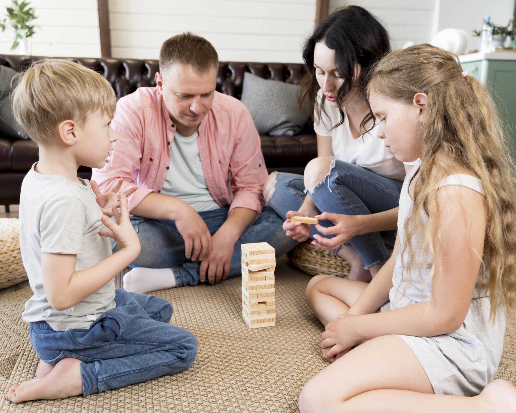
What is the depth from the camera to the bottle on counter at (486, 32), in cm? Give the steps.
Opposite edges: (489, 16), (484, 53)
Actual size across the view ~ 23.1 cm
Apparent size = sqrt((489 - 484)**2 + (53 - 16)**2) = 37 px
Focal length ~ 480 px
Distance from the camera = focal length * actual size / apparent size = 480 * 23.1 / 37 = 299.7 cm
